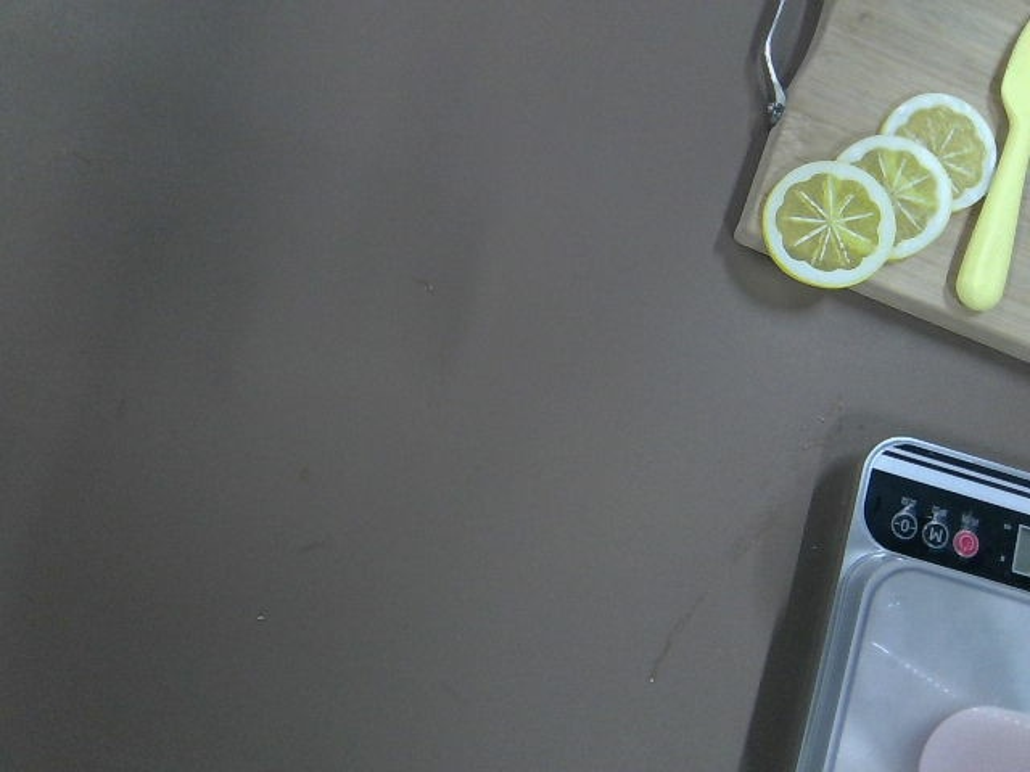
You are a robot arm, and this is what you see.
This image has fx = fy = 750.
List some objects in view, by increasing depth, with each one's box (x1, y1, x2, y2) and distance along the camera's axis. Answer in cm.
digital kitchen scale: [795, 439, 1030, 772]; 30.0 cm
lemon slice: [763, 161, 896, 288]; 33.3 cm
yellow plastic knife: [956, 24, 1030, 310]; 33.7 cm
lemon slice: [838, 135, 953, 261]; 34.0 cm
lemon slice: [880, 93, 996, 211]; 35.2 cm
wooden cutting board: [735, 0, 1030, 360]; 35.4 cm

